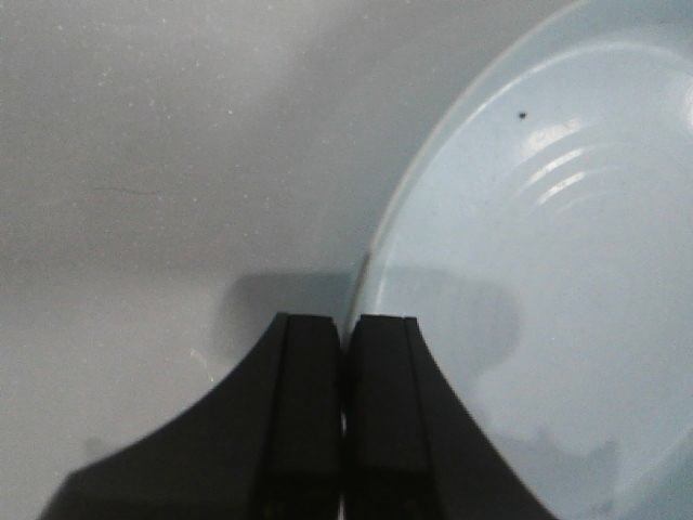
**Given 7 centimeters, is the spot at [213, 364] nearer the camera than that?**
No.

**Report the point-to-point distance between the spot at [213, 364] and the spot at [364, 95].**
Straight line: 8.8 centimeters.

**More than 20 centimeters between the camera and the spot at [220, 265]?**
No.

**Guess how far the spot at [351, 503] is from the lens.**
The depth is 7.7 centimeters.

**Give me the range from the camera to the spot at [336, 161].**
Looks like 14.6 centimeters.

